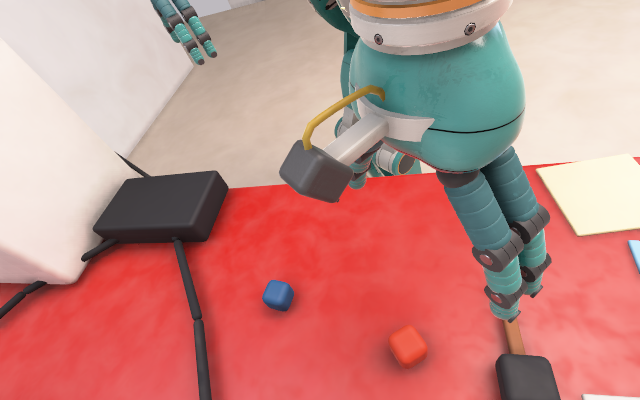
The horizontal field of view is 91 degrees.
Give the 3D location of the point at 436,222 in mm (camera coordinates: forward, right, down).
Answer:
(460, 170, 33)

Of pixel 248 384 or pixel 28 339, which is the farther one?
pixel 28 339

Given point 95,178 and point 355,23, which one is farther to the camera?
point 95,178

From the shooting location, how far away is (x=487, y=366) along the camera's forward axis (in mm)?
335

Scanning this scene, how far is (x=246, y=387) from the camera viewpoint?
38.4 cm

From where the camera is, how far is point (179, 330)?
45.7 cm

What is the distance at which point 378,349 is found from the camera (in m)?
0.37

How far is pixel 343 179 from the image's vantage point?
0.428 feet

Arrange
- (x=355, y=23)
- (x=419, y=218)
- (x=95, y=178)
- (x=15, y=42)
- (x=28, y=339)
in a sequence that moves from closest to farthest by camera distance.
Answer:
(x=355, y=23), (x=419, y=218), (x=28, y=339), (x=95, y=178), (x=15, y=42)

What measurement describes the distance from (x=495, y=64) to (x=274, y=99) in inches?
89.12

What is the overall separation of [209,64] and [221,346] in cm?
307.1

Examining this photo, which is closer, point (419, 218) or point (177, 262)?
point (419, 218)

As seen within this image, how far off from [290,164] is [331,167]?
0.053 feet

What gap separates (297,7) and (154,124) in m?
1.98

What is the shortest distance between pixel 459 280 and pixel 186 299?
396mm

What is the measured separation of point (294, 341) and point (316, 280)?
86 millimetres

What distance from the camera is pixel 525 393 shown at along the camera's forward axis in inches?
11.25

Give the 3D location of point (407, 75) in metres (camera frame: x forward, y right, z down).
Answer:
(0.121, 0.034, -0.048)

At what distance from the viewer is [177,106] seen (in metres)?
2.58

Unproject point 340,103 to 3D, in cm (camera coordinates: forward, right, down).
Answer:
(11.9, 0.8, -3.6)

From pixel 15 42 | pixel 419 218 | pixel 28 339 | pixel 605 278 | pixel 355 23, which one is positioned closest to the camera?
pixel 355 23

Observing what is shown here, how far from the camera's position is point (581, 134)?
1.37 m

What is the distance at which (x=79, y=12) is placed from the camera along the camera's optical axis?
78.30 inches
